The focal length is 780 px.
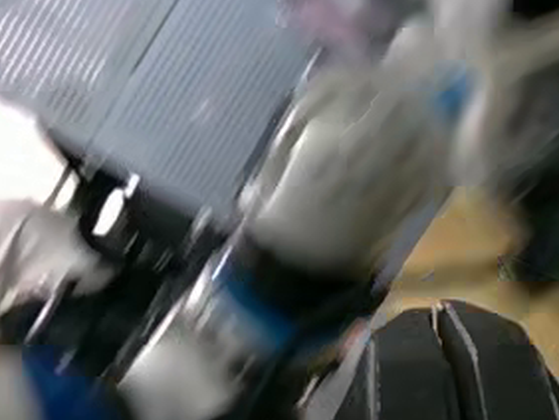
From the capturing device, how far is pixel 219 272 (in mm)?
338

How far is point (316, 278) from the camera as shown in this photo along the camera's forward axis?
31.5cm

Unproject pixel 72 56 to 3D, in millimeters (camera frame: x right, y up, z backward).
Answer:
(-335, 249, -1324)

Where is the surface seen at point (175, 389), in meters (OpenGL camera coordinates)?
(-0.043, -0.076, -0.329)

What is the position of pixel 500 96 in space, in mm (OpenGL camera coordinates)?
(56, 29, -193)

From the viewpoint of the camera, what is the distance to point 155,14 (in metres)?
1.330

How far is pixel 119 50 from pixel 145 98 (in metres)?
0.088

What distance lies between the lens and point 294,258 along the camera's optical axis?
31.2 centimetres

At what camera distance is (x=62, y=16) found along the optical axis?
1.302 m

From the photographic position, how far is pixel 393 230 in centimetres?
31.0

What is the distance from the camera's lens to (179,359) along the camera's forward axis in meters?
0.334

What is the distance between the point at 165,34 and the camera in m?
1.342

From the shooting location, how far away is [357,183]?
29.1cm
